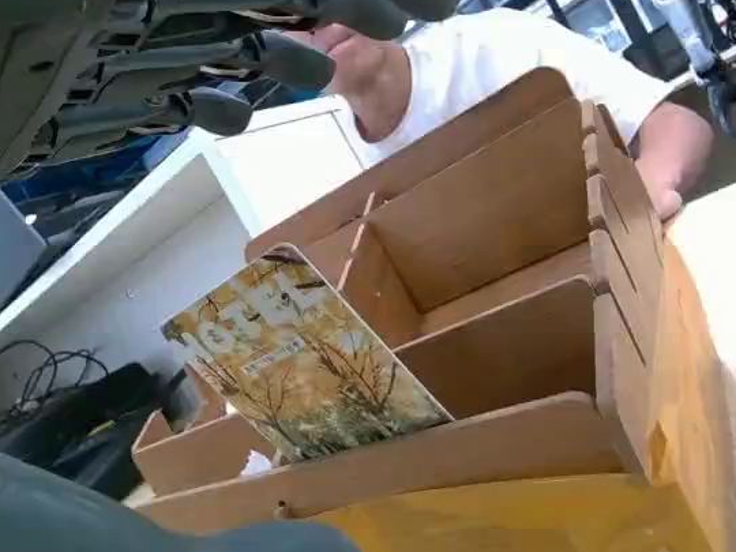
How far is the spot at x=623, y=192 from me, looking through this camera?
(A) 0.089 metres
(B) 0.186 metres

(B) 0.186 metres

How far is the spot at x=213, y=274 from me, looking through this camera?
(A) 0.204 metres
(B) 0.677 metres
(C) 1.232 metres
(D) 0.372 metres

(B) 0.677 metres

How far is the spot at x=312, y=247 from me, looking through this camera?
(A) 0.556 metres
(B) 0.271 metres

(B) 0.271 metres

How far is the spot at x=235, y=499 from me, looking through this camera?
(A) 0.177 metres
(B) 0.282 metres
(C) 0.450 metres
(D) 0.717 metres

(A) 0.177 metres

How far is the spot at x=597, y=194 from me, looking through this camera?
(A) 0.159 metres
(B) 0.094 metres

(A) 0.159 metres

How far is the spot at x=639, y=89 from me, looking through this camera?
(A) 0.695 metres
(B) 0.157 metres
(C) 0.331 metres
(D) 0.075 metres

(A) 0.695 metres

